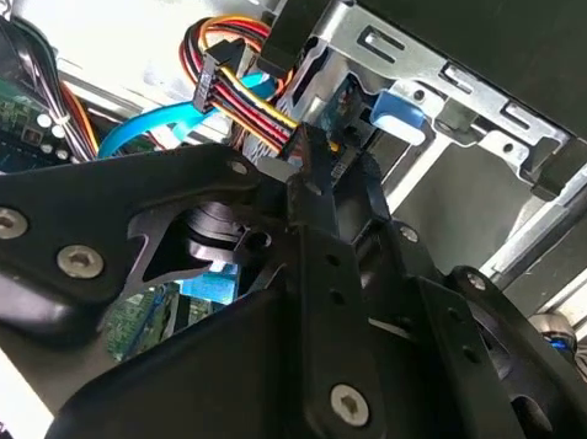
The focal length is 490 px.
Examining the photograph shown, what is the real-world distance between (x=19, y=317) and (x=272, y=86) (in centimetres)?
15.3

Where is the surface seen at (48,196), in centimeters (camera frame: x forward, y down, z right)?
(7.7, -0.4, -3.9)

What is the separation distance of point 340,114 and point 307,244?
74mm

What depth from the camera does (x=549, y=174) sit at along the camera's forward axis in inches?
5.78

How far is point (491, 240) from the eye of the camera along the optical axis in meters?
0.180

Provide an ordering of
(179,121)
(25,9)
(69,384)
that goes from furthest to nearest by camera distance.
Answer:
(25,9) > (179,121) > (69,384)

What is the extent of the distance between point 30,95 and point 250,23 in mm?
120

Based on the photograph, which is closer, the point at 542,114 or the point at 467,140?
the point at 542,114

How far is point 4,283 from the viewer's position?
0.064m

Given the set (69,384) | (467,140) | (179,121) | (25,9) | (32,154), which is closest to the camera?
(69,384)

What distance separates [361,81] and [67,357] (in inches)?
4.38

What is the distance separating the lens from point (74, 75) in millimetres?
292

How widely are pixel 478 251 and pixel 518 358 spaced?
0.088 m

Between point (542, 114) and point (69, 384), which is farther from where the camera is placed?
point (542, 114)

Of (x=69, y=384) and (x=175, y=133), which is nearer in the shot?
(x=69, y=384)

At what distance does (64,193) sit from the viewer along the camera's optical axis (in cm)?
7.9

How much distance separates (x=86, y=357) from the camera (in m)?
0.069

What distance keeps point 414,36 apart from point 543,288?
10.4 cm

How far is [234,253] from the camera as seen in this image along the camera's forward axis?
107mm

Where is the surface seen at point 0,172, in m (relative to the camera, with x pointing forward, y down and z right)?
(0.272, -0.026, -0.164)

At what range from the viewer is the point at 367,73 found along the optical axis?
144 millimetres

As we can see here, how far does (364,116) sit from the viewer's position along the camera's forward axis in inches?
5.92

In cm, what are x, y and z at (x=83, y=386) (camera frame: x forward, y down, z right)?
(6.2, 2.1, -2.6)
